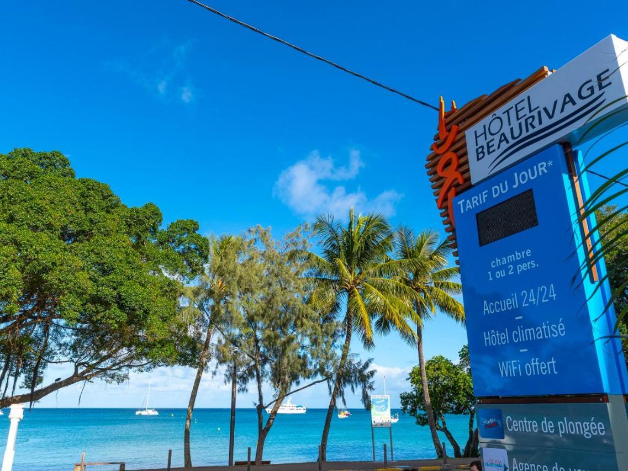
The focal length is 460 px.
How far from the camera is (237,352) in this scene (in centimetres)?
1841

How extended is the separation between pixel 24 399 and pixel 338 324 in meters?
11.8

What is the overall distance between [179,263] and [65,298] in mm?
5441

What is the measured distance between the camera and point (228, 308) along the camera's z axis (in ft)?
59.1

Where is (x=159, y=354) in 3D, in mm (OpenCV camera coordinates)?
(-5389, 4144, 16089)

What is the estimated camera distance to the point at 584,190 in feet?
15.8

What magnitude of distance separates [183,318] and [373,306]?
802 centimetres

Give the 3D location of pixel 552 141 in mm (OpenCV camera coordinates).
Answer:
(2621, -1036, 5034)

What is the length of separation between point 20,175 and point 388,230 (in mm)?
15494

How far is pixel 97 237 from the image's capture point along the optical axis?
1425cm

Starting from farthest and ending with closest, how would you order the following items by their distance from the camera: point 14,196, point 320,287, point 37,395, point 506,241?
point 320,287 > point 37,395 > point 14,196 > point 506,241

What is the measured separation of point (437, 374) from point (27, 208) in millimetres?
20709

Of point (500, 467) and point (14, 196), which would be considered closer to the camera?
point (500, 467)

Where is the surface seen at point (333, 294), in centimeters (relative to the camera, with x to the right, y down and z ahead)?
(87, 263, 2062)

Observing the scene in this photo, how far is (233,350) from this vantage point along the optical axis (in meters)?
18.3

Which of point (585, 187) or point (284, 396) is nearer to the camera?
point (585, 187)

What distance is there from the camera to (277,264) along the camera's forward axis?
64.9ft

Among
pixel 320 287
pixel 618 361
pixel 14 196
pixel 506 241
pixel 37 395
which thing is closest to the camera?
pixel 618 361

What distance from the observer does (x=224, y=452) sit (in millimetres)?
42061

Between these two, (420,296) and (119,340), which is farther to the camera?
(420,296)

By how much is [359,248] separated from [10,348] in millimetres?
14305

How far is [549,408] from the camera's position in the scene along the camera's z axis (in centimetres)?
453

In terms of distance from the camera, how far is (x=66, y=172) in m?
16.4
